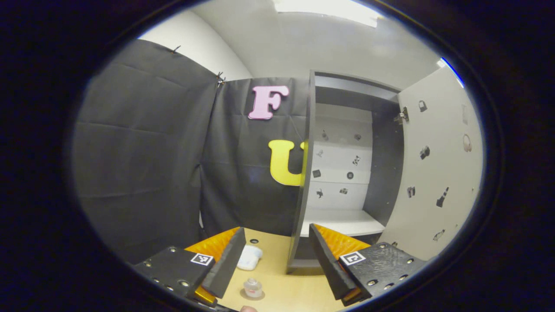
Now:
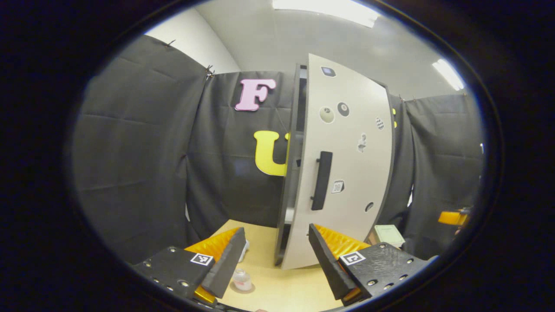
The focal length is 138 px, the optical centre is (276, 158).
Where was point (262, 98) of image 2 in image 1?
[275, 105]
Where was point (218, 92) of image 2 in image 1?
[231, 99]
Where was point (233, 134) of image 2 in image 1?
[247, 143]
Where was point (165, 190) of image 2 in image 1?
[178, 199]
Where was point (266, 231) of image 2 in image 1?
[280, 240]
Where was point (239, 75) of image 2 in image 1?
[251, 82]
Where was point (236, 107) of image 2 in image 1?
[250, 116]
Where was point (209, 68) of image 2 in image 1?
[219, 75]
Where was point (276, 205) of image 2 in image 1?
[291, 214]
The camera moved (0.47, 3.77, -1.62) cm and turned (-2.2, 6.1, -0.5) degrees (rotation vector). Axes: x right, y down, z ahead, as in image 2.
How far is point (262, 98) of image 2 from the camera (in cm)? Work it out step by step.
In image 1: (275, 105)
Lens distortion: too large to triangulate
Depth ≈ 95.3 cm
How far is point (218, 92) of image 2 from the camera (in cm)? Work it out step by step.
In image 1: (231, 99)
Lens distortion: too large to triangulate
Depth ≈ 95.2 cm
